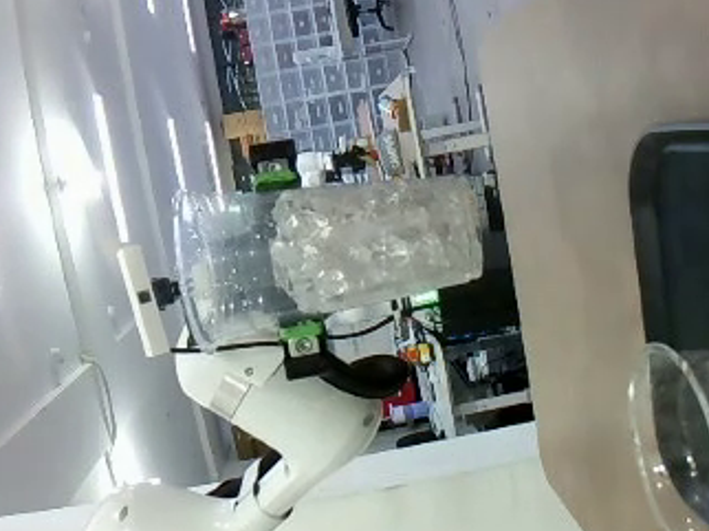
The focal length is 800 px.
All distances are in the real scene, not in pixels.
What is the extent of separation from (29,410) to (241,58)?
4.58 metres

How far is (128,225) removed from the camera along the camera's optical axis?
5.01m

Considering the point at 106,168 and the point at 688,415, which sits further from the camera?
the point at 106,168

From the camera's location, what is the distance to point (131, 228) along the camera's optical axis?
505.5 cm

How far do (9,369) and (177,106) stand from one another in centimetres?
380.0

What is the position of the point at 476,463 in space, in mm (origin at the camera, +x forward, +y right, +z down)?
(1879, 300, 485)

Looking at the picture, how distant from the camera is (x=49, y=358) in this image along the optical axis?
3570mm

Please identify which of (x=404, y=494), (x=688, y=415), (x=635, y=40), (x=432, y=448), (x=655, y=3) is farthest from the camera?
(x=432, y=448)

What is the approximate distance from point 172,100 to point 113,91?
1.42 m

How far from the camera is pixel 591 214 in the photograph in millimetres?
665

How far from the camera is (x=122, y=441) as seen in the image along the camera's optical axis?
4262 mm

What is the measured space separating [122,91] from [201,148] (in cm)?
192.1

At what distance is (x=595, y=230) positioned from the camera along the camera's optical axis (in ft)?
2.18

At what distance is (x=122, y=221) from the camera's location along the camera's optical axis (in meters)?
4.92

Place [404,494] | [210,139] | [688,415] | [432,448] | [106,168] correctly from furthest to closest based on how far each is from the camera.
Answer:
[210,139] > [106,168] > [432,448] > [404,494] > [688,415]

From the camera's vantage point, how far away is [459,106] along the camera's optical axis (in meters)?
4.92

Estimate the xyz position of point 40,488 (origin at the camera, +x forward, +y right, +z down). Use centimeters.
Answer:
(320.6, -139.7, 95.8)

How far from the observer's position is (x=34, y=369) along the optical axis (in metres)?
3.40

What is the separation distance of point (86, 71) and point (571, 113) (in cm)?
449.9

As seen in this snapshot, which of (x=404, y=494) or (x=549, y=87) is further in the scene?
(x=404, y=494)

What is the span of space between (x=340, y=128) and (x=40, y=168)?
121.45 inches

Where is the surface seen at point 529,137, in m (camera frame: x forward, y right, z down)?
(0.809, 0.183, -0.136)

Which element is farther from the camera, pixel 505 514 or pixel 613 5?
pixel 505 514
